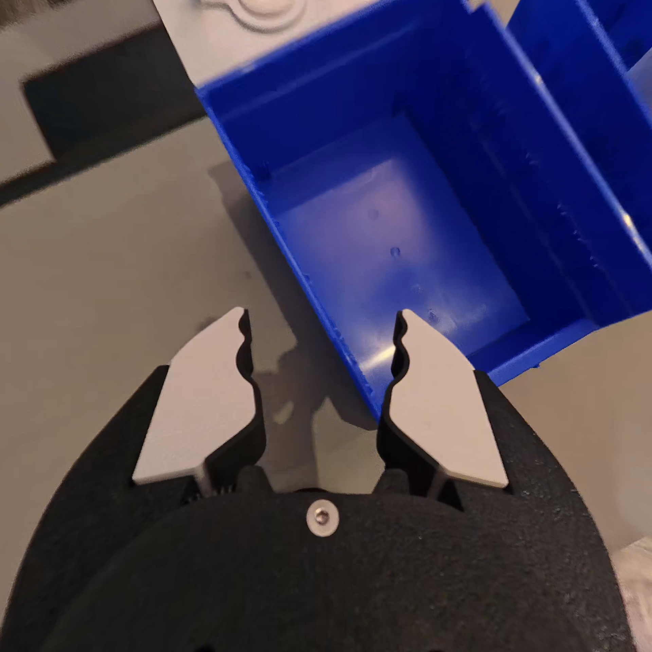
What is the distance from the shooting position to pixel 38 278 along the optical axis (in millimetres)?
272

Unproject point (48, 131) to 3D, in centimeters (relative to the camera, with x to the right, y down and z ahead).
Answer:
(-28.7, -20.1, 28.3)

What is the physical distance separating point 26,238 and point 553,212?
0.485 metres

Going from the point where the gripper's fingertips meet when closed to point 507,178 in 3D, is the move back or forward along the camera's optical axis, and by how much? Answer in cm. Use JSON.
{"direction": "forward", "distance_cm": 9.2}

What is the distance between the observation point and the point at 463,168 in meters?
0.271

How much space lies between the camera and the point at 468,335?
0.917ft

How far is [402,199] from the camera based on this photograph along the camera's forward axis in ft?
0.948

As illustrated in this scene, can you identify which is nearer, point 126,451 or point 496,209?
point 126,451

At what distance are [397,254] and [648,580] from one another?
40.2 centimetres

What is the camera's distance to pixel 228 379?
3.31 inches

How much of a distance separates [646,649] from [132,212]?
1.996 ft

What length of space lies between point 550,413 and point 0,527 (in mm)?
539

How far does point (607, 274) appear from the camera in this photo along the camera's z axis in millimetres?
208

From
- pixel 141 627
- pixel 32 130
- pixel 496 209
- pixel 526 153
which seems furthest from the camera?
pixel 32 130

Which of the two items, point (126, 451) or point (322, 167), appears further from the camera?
point (322, 167)

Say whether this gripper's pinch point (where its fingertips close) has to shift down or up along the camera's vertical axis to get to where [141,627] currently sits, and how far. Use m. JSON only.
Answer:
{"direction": "down", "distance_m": 0.049}

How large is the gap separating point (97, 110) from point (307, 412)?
38.2cm

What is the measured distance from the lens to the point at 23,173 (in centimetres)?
28.0

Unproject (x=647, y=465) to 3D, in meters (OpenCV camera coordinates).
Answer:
(0.322, 0.140, 0.274)

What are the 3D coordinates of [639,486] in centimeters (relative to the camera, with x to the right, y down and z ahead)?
(31.1, 15.9, 27.2)

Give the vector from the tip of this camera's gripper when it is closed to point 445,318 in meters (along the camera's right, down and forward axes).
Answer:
(0.123, 0.000, 0.136)

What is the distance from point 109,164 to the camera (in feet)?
0.928

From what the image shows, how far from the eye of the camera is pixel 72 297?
27.2cm

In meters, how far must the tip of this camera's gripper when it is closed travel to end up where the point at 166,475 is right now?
0.100

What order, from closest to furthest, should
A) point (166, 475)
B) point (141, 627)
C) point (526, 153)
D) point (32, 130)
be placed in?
point (141, 627), point (166, 475), point (526, 153), point (32, 130)

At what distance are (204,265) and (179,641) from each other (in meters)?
0.283

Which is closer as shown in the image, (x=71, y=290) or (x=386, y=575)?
(x=386, y=575)
